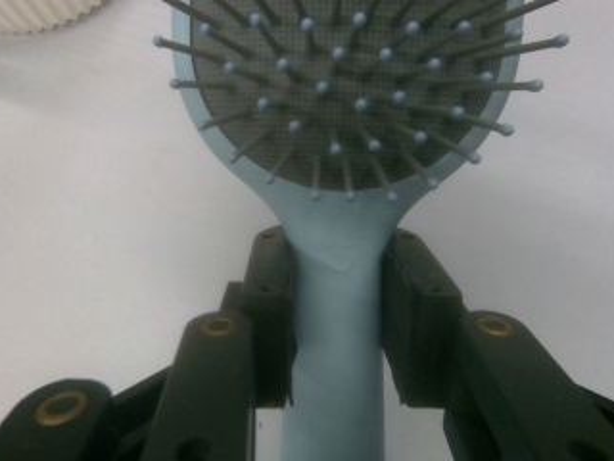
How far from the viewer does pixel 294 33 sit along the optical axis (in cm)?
7.5

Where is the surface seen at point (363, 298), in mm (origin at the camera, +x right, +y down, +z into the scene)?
(12, 15, 89)

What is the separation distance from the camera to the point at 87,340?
166mm

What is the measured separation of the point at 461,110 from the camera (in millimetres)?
76

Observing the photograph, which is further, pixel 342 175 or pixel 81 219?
pixel 81 219

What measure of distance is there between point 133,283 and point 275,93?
0.125 meters

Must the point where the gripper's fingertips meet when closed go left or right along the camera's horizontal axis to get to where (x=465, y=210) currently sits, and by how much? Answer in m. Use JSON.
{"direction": "right", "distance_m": 0.061}

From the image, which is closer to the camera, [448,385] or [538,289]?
[448,385]

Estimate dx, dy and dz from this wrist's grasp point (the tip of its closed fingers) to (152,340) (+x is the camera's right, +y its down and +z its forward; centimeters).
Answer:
(-6.8, 3.8, 5.2)

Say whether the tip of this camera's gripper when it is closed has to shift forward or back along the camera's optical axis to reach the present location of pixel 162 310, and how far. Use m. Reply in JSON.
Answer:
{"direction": "forward", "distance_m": 0.056}

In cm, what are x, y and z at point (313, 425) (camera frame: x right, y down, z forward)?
(0.1, 4.0, 8.5)

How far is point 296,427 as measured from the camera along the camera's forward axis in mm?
87

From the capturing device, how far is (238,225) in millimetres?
180

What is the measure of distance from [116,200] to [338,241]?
137 millimetres

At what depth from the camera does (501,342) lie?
0.065m

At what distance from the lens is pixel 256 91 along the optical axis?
0.265 feet

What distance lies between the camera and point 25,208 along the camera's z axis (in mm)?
188

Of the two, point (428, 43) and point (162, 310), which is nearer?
point (428, 43)

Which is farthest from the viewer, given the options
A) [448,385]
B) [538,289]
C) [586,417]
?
[538,289]

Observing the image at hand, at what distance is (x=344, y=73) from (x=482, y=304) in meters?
0.121

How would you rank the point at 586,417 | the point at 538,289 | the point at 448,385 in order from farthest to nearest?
1. the point at 538,289
2. the point at 448,385
3. the point at 586,417

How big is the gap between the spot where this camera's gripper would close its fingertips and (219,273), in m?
0.075

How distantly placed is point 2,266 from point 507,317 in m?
0.199

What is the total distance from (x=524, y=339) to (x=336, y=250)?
38 mm

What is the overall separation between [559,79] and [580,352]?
12.5 centimetres

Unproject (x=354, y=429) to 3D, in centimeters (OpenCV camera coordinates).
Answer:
(1.0, 4.1, 8.5)

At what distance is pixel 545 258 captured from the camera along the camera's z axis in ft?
0.554
